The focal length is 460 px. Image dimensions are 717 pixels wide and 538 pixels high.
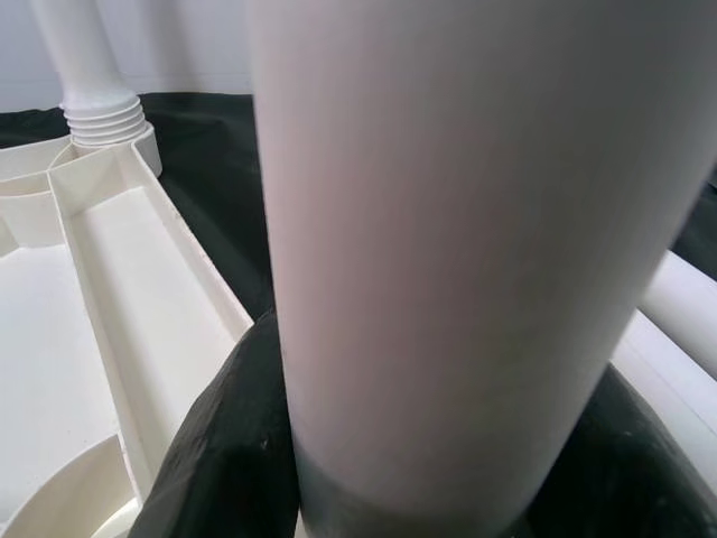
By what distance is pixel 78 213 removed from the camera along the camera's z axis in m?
0.281

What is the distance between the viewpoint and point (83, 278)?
0.735ft

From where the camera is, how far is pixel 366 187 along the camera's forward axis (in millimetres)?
48

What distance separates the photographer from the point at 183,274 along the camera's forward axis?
0.778 feet

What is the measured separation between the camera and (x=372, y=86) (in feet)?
0.146

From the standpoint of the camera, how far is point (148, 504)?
5.5cm

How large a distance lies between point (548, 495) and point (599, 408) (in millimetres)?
14

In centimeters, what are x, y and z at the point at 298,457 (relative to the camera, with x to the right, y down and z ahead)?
(-0.9, 2.7, 6.2)

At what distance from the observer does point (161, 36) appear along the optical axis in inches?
15.17

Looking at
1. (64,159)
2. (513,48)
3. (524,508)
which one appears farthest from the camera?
(64,159)

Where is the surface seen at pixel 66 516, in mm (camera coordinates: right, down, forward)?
(-82, 71, 125)

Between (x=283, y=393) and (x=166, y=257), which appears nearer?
(x=283, y=393)

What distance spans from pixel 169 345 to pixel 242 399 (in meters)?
0.156

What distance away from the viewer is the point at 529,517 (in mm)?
64

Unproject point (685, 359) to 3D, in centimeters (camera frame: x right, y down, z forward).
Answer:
(10.1, 3.0, 14.0)

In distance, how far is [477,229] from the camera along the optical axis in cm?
4.9

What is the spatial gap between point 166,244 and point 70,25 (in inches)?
6.86

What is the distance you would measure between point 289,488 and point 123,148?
0.304 metres

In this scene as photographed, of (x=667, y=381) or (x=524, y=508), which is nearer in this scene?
(x=524, y=508)

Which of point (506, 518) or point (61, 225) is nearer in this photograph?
point (506, 518)

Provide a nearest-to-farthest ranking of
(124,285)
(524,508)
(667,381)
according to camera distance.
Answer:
1. (524,508)
2. (667,381)
3. (124,285)

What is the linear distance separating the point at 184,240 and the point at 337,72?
0.704ft

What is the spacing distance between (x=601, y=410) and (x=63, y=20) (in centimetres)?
37.3
